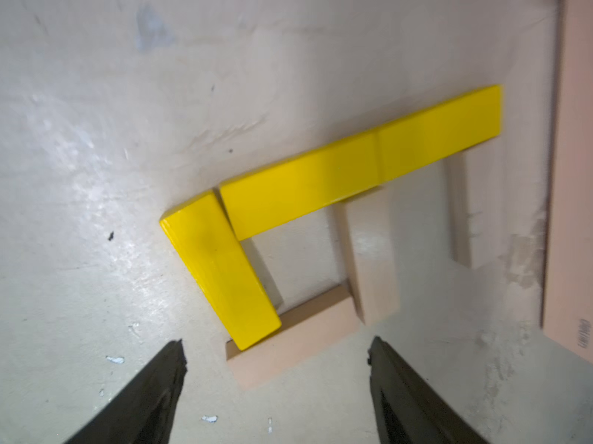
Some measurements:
1. how much further forward from the fingertips to the pale wood block located at (322, 321)
Roughly is fine. Spell it out.
six centimetres
2. Sideways move to line up with the laid yellow plank located at (426, 136), please. Roughly is fine. Spell it out.
nine centimetres to the right
3. For alignment with the pale wood block located at (322, 321), what lateral step should the arm take? Roughly is fine. Spell it out.
three centimetres to the right
4. The laid yellow plank located at (426, 136): does the gripper go up or down in its camera picture to point straight at it?
up
5. Would the gripper still be short of the laid yellow plank located at (426, 136) after advancing 20 centimetres in the direction it points?
no
